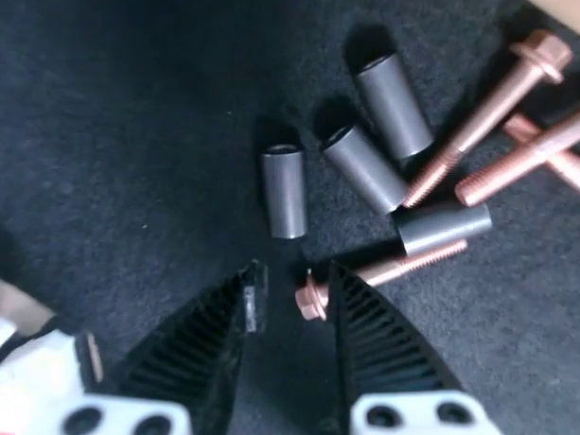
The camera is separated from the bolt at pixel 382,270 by 193 millimetres.
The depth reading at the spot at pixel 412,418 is 75 millimetres.
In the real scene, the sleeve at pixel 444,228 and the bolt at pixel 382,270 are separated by 33 millimetres, point to point.
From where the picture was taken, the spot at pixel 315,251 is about 197 millimetres away.
